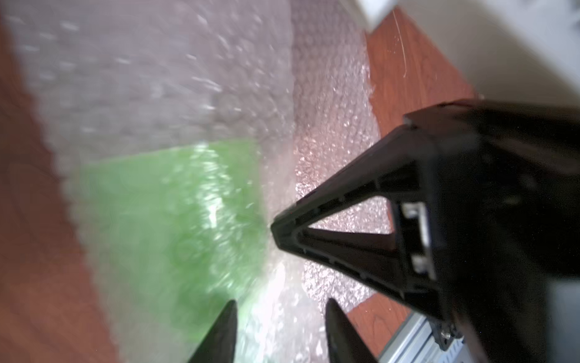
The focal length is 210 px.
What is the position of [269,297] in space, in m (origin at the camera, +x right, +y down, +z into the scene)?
(-0.018, 0.098, 0.186)

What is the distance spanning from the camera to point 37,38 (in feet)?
0.360

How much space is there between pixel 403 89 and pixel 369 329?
0.276m

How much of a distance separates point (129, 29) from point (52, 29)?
0.036 metres

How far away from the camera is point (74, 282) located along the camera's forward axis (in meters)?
0.122

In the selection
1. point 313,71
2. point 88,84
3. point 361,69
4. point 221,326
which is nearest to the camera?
point 221,326

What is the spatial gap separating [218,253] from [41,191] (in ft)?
0.355

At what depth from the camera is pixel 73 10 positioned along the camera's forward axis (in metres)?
0.116

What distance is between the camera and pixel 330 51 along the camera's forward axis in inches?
7.95

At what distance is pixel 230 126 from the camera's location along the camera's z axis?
16.0cm

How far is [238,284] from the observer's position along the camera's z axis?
17.1 cm

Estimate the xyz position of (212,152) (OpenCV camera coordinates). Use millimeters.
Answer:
(-58, -20, 155)

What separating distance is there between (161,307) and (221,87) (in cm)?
15.5

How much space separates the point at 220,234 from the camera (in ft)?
0.532

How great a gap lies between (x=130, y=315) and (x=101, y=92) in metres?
0.136

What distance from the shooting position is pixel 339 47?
208 mm

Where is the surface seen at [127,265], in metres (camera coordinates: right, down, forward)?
(-0.108, 0.052, 0.134)

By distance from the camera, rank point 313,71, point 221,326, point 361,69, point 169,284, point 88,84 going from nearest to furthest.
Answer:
point 221,326 < point 88,84 < point 169,284 < point 313,71 < point 361,69

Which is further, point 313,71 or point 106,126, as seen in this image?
point 313,71

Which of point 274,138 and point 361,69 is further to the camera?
point 361,69

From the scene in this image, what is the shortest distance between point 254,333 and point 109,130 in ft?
0.598

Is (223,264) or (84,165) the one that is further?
(223,264)

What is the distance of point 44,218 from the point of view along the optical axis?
4.52 inches
